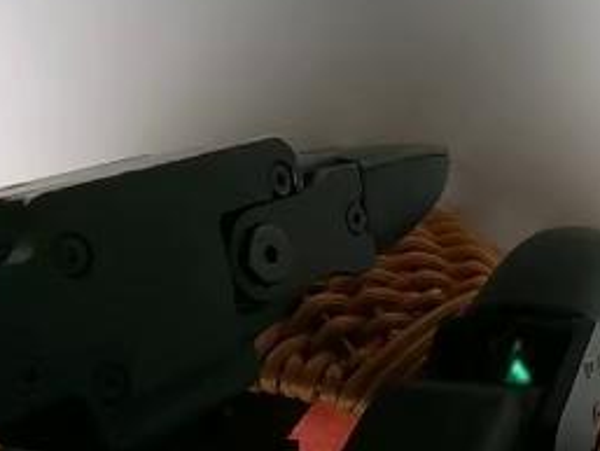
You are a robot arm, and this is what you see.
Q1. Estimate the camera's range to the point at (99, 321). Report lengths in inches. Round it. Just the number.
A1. 4

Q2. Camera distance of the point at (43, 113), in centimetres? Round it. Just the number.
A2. 23

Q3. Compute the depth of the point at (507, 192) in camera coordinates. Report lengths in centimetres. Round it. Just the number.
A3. 21

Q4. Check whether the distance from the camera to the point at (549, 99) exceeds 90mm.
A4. Yep

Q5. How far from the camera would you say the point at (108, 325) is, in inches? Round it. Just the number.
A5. 4

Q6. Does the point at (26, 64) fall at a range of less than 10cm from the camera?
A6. Nope

